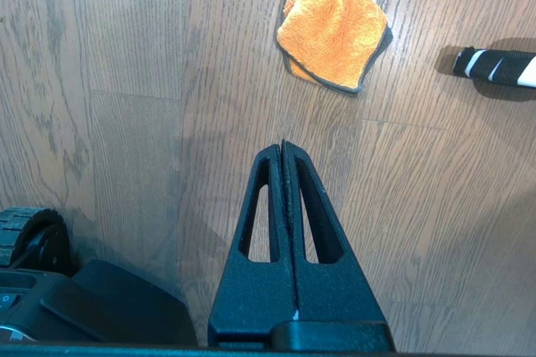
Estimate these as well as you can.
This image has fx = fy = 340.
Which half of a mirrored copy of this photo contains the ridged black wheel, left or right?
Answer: Right
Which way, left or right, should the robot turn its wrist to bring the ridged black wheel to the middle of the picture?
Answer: Left
